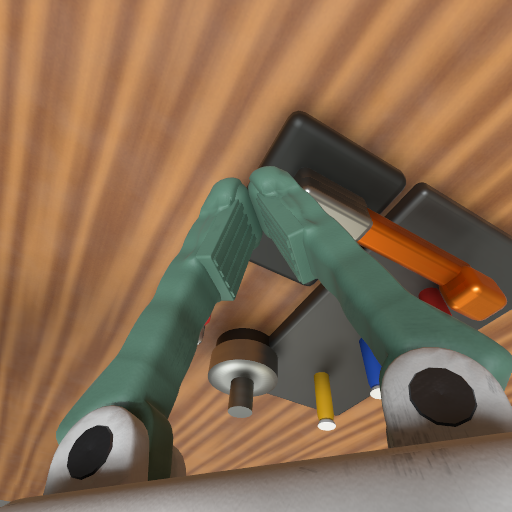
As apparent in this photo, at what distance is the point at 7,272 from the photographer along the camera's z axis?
478 millimetres

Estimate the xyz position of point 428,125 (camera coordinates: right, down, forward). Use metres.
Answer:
(0.167, -0.126, 0.320)

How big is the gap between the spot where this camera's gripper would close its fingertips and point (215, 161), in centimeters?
23.8

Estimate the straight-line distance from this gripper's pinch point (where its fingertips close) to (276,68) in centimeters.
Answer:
21.8

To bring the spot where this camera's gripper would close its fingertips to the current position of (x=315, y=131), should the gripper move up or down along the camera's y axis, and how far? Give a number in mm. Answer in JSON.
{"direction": "up", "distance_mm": 91}

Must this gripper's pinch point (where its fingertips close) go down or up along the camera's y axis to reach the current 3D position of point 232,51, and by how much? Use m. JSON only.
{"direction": "up", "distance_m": 0.156}

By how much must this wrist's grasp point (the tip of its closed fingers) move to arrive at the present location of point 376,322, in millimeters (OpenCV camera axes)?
(25, 36, -65)

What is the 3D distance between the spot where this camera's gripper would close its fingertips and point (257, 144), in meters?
0.226

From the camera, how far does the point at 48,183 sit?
0.381 meters

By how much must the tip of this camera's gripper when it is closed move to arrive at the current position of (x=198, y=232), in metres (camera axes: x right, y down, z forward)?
(-0.019, 0.014, -0.022)

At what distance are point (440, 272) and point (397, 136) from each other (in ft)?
0.470

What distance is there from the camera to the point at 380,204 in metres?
0.344

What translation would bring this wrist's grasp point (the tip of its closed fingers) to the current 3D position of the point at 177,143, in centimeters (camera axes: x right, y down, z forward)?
(-8.1, -9.5, 21.0)

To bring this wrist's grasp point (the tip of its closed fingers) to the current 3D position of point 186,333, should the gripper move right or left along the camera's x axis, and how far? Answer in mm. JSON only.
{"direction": "left", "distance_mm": 19}

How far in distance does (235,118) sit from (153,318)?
280 millimetres

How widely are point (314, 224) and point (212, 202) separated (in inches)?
1.63

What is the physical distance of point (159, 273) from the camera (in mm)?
464

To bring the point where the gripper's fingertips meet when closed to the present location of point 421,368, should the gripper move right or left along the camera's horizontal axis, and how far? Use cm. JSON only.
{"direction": "right", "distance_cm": 2.8}

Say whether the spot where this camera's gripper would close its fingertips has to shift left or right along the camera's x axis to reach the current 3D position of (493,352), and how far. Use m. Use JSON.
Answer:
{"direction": "right", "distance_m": 0.041}

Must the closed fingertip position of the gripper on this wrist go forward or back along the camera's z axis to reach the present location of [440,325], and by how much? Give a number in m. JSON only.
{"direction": "back", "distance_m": 0.071}
